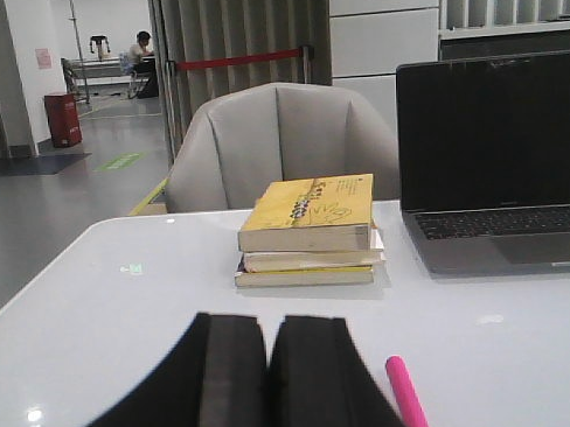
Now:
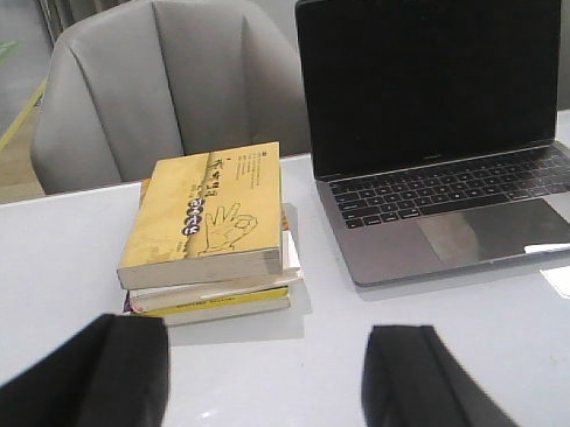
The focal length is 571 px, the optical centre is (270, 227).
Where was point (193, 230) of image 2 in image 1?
[299, 215]
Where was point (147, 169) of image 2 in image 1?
hidden
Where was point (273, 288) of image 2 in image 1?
[360, 266]
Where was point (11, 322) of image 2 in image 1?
[146, 277]
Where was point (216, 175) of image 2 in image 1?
[319, 190]
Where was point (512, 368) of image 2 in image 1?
[564, 327]
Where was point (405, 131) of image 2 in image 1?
[484, 177]
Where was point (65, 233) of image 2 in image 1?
[190, 234]
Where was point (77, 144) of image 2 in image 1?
[201, 187]
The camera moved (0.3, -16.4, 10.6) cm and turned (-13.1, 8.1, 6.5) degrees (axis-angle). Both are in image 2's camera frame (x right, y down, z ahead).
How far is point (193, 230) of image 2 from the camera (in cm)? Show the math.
In image 1: (299, 215)
Lens distortion: small
With the camera's turn undone = (299, 215) rotated by (13.1, -8.1, -6.5) degrees = (208, 83)
Shift in y = 83 - 230 = -147 px
Pixels from centre = 83 - 227 = -144 px
Depth = (focal length × move down - pixels from centre × move ahead) / shift = (571 × (-16.4) - (-144) × 10.6) / (-147) = (-9364.4 - (-1526.4)) / (-147) = -7838 / (-147) = 53.3 cm
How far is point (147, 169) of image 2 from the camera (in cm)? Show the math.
In image 1: hidden, so can't triangulate
Depth ≈ 102.5 cm
